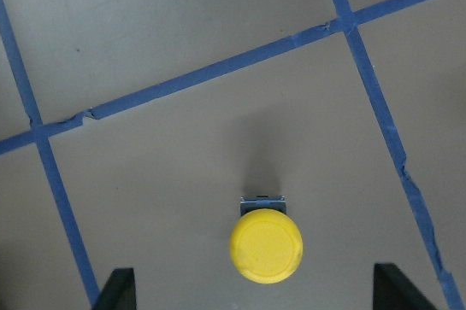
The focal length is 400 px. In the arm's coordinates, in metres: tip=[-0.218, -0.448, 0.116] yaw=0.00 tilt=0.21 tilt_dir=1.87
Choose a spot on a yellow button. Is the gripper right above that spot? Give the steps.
Yellow button: pixel (265, 240)
Where the gripper would land: (251, 243)
Error right in the picture ≈ 0.008 m
Error up in the picture ≈ 0.002 m
Picture right, in the arm's axes = (cos(yaw), sin(yaw)) = (cos(0.00), sin(0.00)) = (1.000, 0.000)
Picture up, in the arm's axes = (-sin(yaw), cos(yaw)) = (0.000, 1.000)
Move = error right * picture right + error up * picture up = 0.008 * (1.000, 0.000) + 0.002 * (0.000, 1.000) = (0.008, 0.002) m
Goal = tip + move = (-0.218, -0.448) + (0.008, 0.002) = (-0.210, -0.446) m
Length of the move = sqrt(0.008^2 + 0.002^2) = 0.008 m
Lined up (within 0.02 m)? 0.008 < 0.02, so yes
